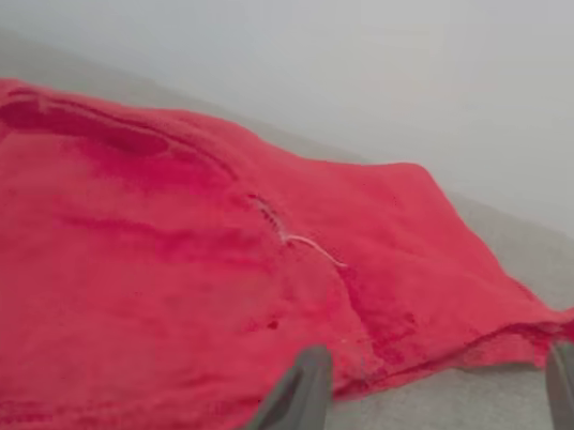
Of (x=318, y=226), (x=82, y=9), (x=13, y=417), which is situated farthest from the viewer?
(x=82, y=9)

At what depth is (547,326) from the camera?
0.194m

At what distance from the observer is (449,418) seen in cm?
18.4

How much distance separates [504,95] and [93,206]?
0.342 m

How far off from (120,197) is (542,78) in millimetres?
343

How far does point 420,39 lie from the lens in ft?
1.456

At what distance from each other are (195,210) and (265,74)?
0.327 meters

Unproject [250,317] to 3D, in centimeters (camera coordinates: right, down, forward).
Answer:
(-1.3, 3.7, 19.5)

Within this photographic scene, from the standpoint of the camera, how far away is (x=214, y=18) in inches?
20.60

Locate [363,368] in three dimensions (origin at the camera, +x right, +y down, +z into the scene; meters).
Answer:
(0.027, 0.056, 0.187)

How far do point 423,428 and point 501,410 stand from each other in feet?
0.111

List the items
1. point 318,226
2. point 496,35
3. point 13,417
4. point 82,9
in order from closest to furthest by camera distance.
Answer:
1. point 13,417
2. point 318,226
3. point 496,35
4. point 82,9

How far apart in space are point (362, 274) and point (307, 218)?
1.33 inches

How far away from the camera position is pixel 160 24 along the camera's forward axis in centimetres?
55.1

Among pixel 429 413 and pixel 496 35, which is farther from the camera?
pixel 496 35

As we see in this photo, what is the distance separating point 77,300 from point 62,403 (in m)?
0.039

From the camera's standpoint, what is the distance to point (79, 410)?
16.3cm

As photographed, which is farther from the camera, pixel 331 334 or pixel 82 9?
pixel 82 9

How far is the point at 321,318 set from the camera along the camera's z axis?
0.196m

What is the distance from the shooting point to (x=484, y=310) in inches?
7.63

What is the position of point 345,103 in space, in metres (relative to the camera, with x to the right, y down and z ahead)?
(0.054, -0.103, 0.499)

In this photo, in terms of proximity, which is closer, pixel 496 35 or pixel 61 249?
pixel 61 249

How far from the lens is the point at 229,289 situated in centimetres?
20.4
